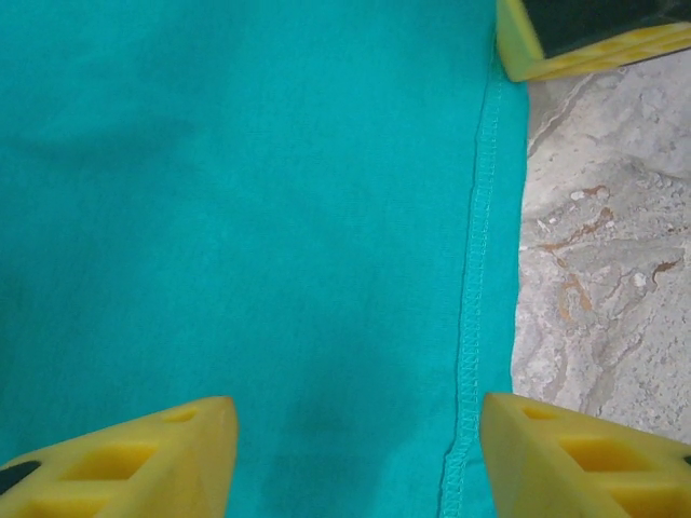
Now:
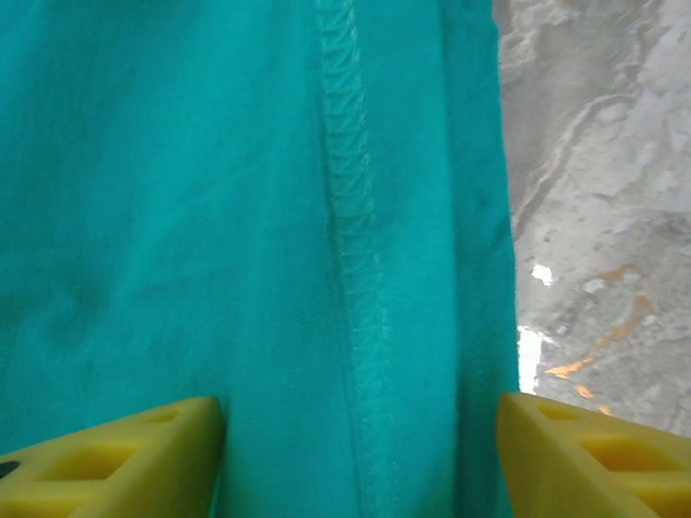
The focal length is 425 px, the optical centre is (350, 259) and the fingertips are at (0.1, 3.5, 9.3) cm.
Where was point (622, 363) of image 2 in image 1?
[588, 248]
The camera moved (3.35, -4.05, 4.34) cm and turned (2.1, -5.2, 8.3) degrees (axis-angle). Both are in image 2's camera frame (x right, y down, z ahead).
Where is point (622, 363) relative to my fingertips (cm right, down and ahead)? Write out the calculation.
Same point in image 1: (588, 248)
Lens distortion: small
With the camera's turn undone = (588, 248) rotated by (-2.1, 5.2, -8.3) degrees = (638, 224)
Disparity in y = 224 − 363 = -139 px
Pixels from centre = 224 − 259 = -35 px
Depth = (focal length × move down − pixels from centre × move ahead) ÷ disparity = (425 × (-4.05) − (-35) × 4.34) ÷ (-139) = (-1721.25 − (-151.9)) ÷ (-139) = -1569.35 ÷ (-139) = 11.3 cm
Right of the camera = (x − centre x) × depth ÷ focal length = (622 − 350) × 11.3 ÷ 425 = 7.2 cm
Down from the camera = (y − centre y) × depth ÷ focal length = (363 − 259) × 11.3 ÷ 425 = 2.8 cm
From the fingertips = (right, down, depth) − fingertips = (7.2, 2.8, 11.3) − (0.1, 3.5, 9.3) = (7.1, -0.7, 2.0) cm
Is that point where the fingertips would close? no
